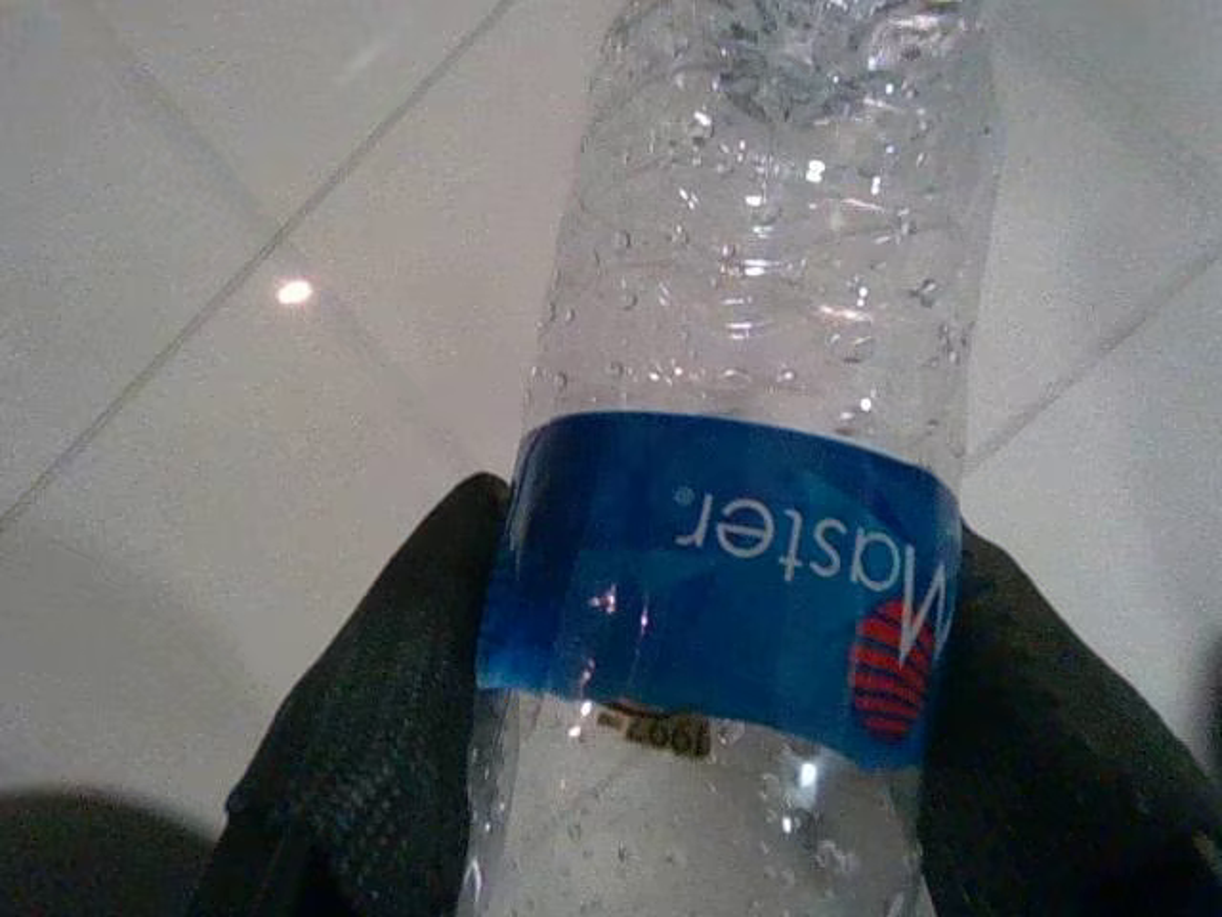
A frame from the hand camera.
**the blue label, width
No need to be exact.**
about 1 in

